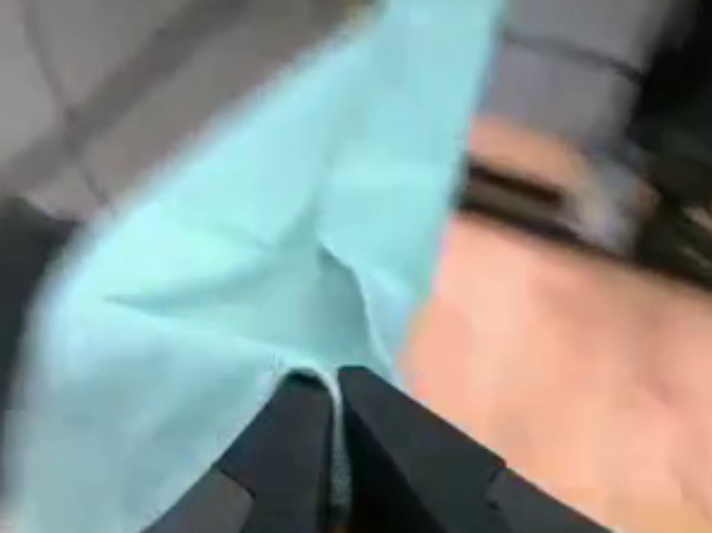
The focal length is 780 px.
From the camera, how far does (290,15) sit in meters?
2.819

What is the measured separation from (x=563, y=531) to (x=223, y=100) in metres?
2.427

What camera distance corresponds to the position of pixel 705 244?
2.800 ft

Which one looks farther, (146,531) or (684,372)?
(684,372)

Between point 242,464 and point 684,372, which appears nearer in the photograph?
point 242,464

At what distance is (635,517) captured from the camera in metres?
0.624

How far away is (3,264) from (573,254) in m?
0.699

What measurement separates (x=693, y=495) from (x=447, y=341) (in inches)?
8.99

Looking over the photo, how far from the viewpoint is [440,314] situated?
74.6cm

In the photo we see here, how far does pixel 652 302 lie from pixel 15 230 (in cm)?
79.3

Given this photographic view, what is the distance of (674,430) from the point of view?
0.693 metres

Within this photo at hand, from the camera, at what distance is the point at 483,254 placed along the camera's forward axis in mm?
814

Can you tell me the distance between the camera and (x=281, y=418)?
87 mm

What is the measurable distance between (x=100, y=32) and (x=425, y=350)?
2.242 m

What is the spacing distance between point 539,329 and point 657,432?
0.132 m

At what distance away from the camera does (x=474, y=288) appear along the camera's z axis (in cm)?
77.7

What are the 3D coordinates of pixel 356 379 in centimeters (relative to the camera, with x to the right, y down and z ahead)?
(0.0, 1.5, 10.2)

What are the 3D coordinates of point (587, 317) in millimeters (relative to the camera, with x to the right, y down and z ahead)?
(217, 49, 774)

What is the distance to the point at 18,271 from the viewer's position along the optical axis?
975 millimetres

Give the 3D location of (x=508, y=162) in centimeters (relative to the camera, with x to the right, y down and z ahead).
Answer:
(17.3, -12.0, 93.4)
